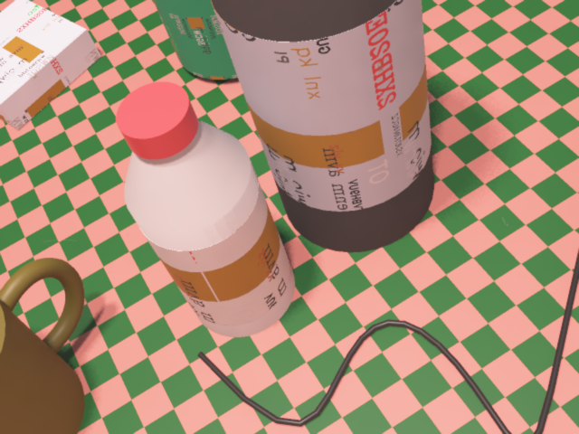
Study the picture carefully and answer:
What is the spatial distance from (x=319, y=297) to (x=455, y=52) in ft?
0.63

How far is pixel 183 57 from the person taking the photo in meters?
0.51

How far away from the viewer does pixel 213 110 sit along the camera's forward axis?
49.9cm

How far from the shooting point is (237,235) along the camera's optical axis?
333 mm

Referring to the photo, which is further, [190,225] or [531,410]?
[531,410]

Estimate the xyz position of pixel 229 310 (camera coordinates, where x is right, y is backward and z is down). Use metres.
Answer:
(-0.030, -0.375, 0.046)

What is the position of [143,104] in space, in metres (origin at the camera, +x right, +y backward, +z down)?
(-0.058, -0.301, -0.045)

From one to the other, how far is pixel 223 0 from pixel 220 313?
0.516ft

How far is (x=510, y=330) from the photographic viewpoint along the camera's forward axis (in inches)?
14.66

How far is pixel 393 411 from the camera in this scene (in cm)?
36.1

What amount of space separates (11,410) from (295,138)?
17.6 cm

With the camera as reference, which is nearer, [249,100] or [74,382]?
[249,100]

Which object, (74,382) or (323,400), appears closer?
(323,400)

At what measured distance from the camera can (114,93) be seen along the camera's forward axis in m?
0.53

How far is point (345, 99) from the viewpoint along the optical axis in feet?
1.04

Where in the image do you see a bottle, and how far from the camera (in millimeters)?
[204, 212], 315 millimeters

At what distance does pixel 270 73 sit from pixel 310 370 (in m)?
0.15

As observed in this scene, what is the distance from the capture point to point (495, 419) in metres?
0.35
